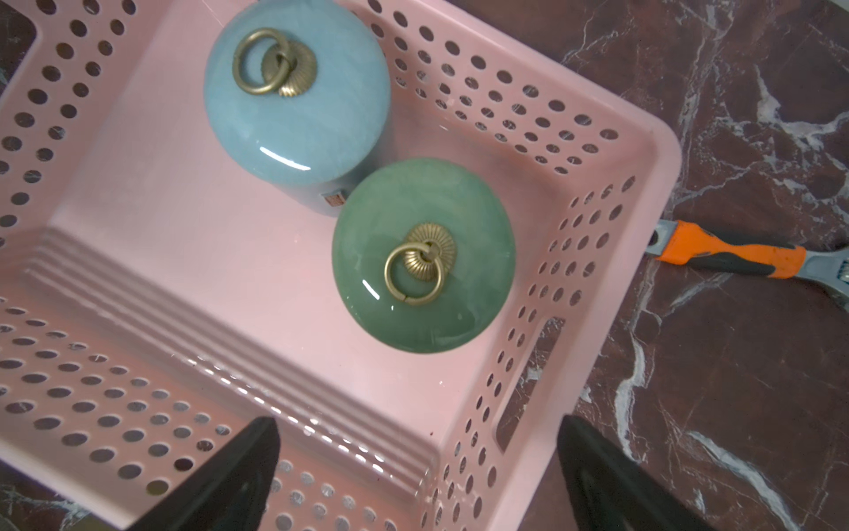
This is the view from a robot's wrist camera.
Does the orange-and-black handle miss out on being the less distant of it and the blue-grey tea canister from the lens? Answer: yes
If a sheet slid horizontally across the camera's lens and covered the orange-and-black handle before the blue-grey tea canister, which side did it come in from, right or left? Answer: right
In the camera image, the orange-and-black handle is absent from which side of the blue-grey tea canister: left or right? Answer: left
Is the claim 'the orange-and-black handle is nearer the camera than the blue-grey tea canister' false? Answer: yes
